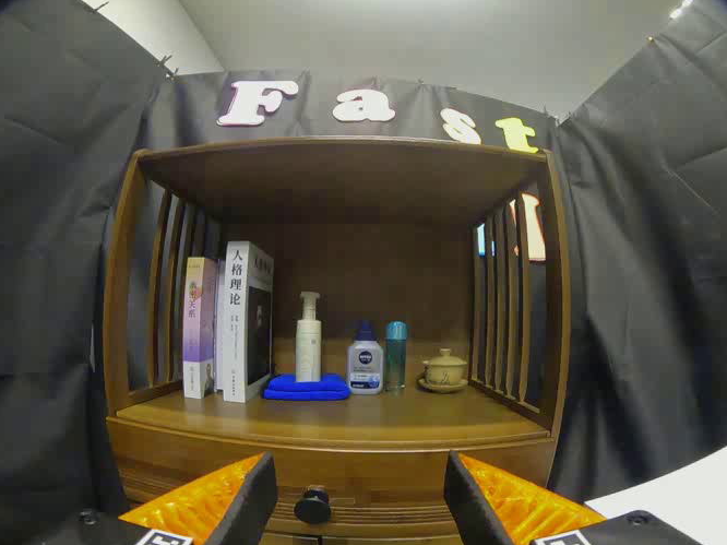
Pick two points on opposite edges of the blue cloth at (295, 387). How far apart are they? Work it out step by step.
True span ≈ 12.9 cm
Edges: (265, 387), (347, 387)
Span in the image = 347 − 265 = 82 px
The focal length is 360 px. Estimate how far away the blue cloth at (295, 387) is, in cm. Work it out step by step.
Depth = focal length × true span ÷ span in the image = 360 × 12.9 ÷ 82 = 56.6 cm
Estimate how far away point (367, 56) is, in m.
1.259
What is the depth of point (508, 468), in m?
0.348
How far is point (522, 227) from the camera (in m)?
0.481
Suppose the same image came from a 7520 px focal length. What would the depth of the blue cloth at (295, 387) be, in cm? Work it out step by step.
Depth = focal length × true span ÷ span in the image = 7520 × 12.9 ÷ 82 = 1183.0 cm
